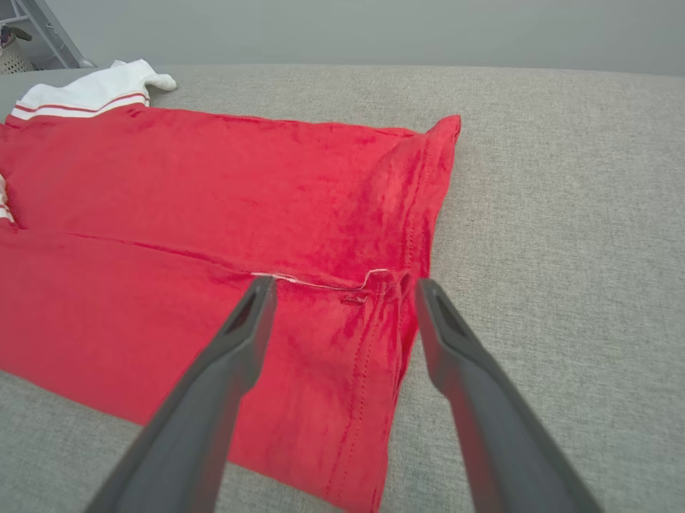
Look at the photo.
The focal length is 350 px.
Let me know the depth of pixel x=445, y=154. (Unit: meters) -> 0.210 m
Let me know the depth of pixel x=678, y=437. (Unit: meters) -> 0.145 m
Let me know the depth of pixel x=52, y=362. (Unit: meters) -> 0.187 m
